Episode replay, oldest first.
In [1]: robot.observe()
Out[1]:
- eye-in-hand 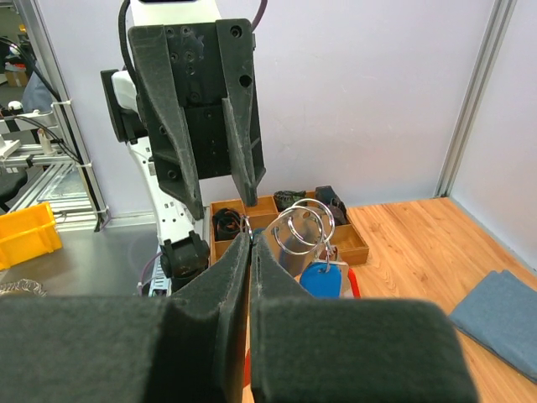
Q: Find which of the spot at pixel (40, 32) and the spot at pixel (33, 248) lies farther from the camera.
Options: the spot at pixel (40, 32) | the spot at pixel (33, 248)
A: the spot at pixel (33, 248)
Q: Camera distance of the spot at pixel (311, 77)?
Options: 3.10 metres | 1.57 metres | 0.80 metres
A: 0.80 metres
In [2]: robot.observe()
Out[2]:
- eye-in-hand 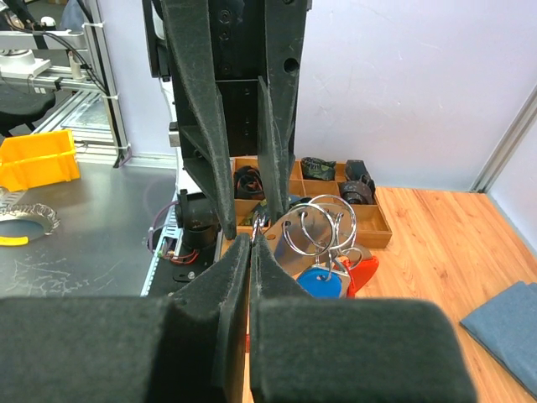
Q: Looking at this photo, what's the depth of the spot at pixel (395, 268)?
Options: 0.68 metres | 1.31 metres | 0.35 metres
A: 0.68 metres
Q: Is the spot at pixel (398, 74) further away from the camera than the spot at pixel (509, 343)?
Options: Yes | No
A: Yes
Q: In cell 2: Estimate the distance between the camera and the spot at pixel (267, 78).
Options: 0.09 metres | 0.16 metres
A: 0.16 metres
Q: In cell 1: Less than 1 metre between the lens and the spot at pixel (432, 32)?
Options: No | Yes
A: Yes
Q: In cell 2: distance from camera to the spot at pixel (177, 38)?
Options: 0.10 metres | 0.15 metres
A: 0.15 metres
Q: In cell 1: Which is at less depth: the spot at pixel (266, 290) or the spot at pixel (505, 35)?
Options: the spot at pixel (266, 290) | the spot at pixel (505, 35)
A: the spot at pixel (266, 290)
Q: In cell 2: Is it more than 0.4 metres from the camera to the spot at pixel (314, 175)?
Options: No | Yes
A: Yes
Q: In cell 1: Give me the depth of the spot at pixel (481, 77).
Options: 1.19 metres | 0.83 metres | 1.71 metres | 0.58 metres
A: 0.83 metres
